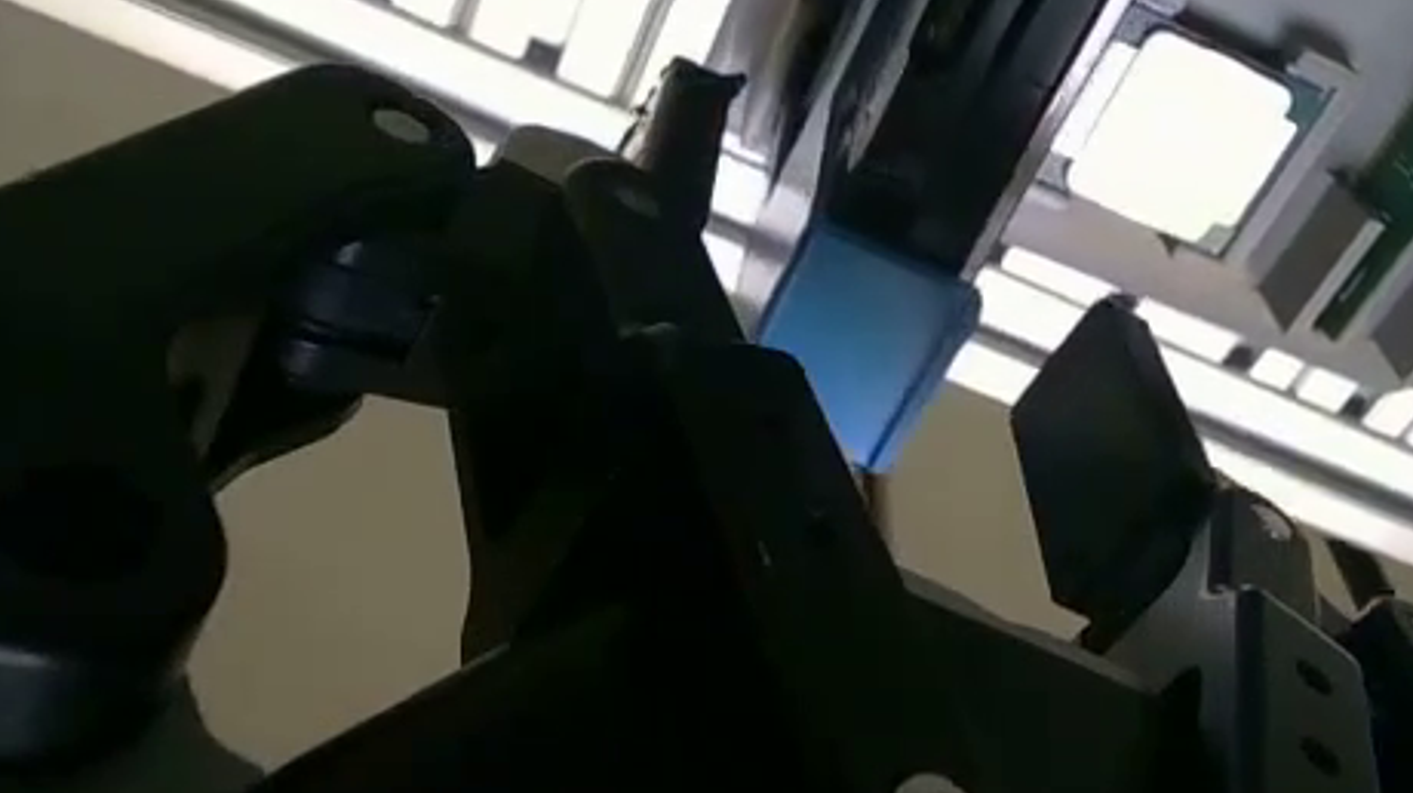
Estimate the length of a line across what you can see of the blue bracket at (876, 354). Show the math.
True size: about 2.2 cm
Endpoints: (771, 299), (939, 387)
Size in the image = sqrt((939 - 771)^2 + (387 - 299)^2) = 190 px
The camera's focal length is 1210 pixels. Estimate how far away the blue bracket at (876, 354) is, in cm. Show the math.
Distance from the camera = focal length * true size / size in the image = 1210 * 2.2 / 190 = 14.0 cm
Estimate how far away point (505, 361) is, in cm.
9.7
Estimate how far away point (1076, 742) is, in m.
0.081
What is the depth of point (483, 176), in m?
0.102
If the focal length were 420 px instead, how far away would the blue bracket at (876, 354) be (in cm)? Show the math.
Distance from the camera = focal length * true size / size in the image = 420 * 2.2 / 190 = 4.9 cm
